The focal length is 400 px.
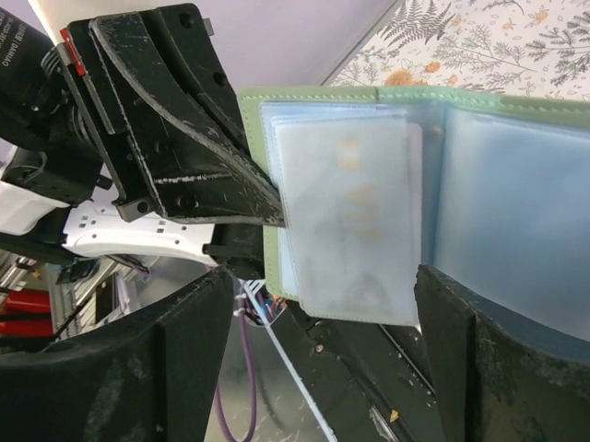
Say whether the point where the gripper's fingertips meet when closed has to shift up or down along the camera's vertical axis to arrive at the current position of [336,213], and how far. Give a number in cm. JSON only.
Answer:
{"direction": "up", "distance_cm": 2.3}

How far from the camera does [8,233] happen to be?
470mm

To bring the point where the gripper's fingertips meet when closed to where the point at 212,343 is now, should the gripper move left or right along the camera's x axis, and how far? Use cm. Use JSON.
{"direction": "left", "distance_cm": 3.6}

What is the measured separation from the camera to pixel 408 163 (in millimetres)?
140

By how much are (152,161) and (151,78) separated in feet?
0.13

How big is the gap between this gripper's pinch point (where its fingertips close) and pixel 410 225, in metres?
0.04

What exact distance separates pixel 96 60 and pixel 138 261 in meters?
0.66

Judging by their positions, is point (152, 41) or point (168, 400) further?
point (152, 41)

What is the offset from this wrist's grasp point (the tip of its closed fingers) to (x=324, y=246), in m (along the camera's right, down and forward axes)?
(0.002, -0.009, 0.021)

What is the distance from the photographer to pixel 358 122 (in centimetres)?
14.0

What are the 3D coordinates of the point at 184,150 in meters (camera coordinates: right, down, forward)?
(-0.055, -0.035, 0.205)

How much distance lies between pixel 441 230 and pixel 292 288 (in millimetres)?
77

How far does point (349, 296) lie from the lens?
0.586ft

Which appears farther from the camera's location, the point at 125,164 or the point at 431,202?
the point at 125,164

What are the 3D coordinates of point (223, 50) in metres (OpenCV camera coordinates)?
(-0.116, -0.280, 0.666)

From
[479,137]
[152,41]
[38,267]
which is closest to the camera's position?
[479,137]

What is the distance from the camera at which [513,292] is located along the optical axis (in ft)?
0.45

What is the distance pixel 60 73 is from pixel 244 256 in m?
0.26

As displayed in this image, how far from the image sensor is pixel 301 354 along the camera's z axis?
0.51 m

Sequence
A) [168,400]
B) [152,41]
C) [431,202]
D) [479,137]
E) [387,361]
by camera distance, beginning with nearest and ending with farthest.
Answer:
1. [168,400]
2. [479,137]
3. [431,202]
4. [152,41]
5. [387,361]

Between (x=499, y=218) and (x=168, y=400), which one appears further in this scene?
(x=499, y=218)

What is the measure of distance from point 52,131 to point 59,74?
4.0cm

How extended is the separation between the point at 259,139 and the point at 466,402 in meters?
0.12

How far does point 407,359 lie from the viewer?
16.99 inches

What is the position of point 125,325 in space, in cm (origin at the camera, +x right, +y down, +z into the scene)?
(-3.9, 2.4, 9.4)

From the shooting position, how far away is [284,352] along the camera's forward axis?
20.87 inches

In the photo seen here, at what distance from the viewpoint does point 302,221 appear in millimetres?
167
